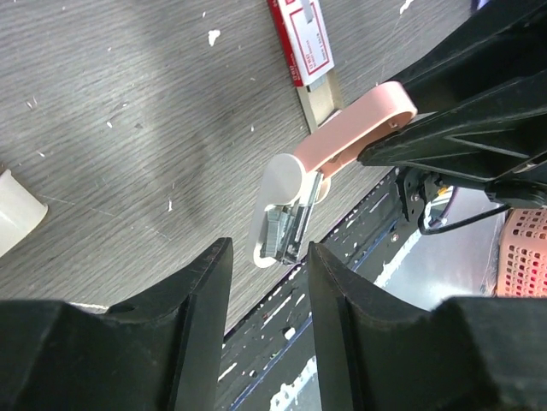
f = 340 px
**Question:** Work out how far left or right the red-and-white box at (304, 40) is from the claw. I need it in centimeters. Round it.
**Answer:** right: 2

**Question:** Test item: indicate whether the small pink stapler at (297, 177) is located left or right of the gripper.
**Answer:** right

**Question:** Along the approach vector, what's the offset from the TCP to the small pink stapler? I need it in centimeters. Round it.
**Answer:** 3

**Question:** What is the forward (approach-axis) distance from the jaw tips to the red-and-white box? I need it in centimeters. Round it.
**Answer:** 16

